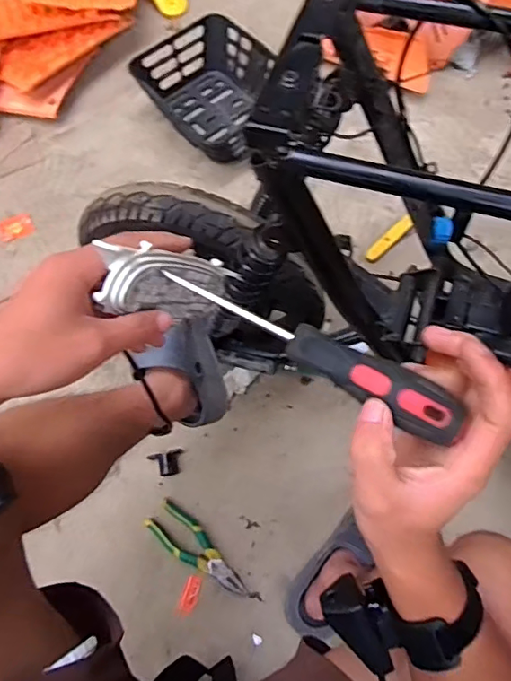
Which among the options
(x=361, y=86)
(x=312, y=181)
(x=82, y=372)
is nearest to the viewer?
(x=82, y=372)

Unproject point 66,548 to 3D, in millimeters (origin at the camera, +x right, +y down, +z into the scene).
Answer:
(-312, 345, 846)

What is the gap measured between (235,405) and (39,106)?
0.846 meters

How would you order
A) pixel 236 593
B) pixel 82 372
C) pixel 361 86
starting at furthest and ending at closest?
1. pixel 236 593
2. pixel 361 86
3. pixel 82 372

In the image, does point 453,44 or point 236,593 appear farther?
point 453,44

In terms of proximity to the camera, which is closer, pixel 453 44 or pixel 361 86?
pixel 361 86

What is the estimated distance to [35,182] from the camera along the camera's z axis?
3.802 feet

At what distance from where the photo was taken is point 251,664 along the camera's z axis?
2.568 feet

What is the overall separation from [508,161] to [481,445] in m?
1.095

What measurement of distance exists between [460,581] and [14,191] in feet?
3.822

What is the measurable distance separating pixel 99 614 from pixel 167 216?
17.66 inches

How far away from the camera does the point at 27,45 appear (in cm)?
122.8

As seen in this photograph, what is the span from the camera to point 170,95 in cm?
121.9

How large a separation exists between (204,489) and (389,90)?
2.172ft

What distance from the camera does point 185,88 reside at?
122.5 cm

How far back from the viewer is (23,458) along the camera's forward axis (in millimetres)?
431

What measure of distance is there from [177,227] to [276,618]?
623mm

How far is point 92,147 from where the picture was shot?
1211 mm

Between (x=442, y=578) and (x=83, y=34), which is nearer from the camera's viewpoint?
(x=442, y=578)

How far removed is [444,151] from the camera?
1.149m

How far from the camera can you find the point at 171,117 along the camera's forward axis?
1206 mm

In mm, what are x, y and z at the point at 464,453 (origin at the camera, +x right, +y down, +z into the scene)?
(110, 59, 267)

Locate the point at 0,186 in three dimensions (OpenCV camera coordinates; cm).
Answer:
(-56.8, -34.3, 115.6)
